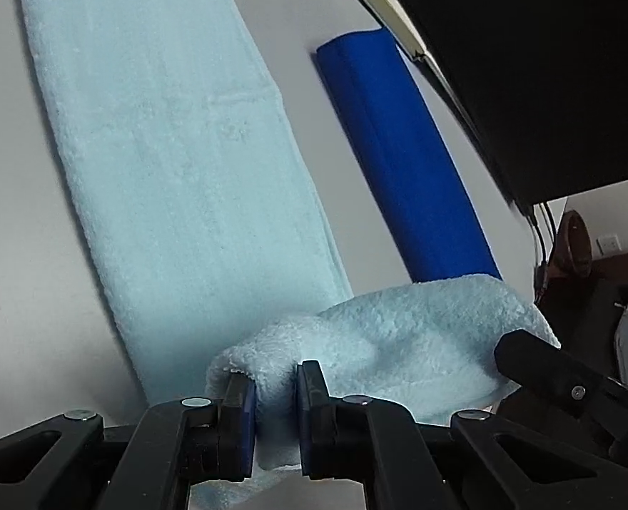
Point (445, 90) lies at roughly 19in from the camera.
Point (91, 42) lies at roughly 11in from the camera.
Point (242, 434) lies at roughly 4in from the camera.
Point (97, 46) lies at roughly 11in from the camera.
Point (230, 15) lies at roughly 14in from the camera.
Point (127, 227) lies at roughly 11in from the camera.
